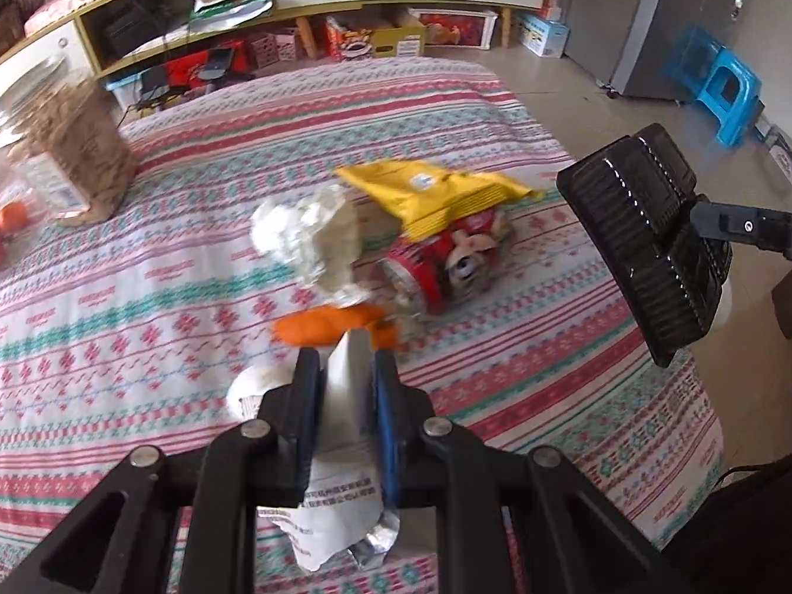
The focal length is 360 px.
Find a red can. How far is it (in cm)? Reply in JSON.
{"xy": [447, 268], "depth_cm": 20.5}
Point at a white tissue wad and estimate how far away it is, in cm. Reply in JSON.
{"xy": [312, 236], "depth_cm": 20.6}
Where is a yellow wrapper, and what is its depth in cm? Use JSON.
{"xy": [427, 196], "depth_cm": 21.3}
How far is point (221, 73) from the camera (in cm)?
83.2
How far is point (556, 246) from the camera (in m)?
0.259
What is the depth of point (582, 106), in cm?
93.4
